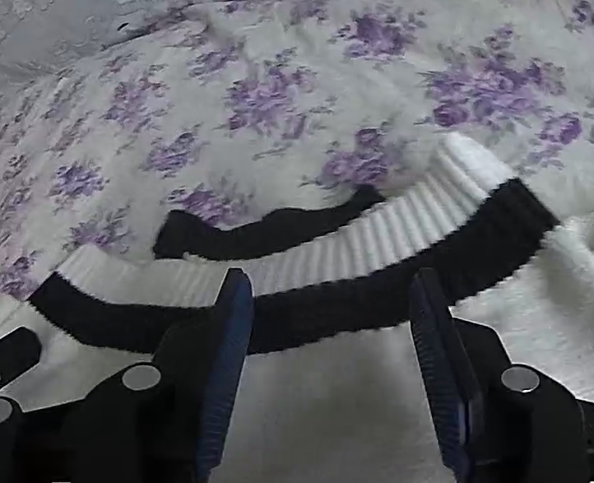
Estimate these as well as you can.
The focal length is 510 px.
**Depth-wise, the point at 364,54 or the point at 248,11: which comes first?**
point at 364,54

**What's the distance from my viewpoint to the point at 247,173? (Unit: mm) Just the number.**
300

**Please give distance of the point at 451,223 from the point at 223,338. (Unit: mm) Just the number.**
108

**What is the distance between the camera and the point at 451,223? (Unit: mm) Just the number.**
177

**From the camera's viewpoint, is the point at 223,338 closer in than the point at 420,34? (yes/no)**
yes

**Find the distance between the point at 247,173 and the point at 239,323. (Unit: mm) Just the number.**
200

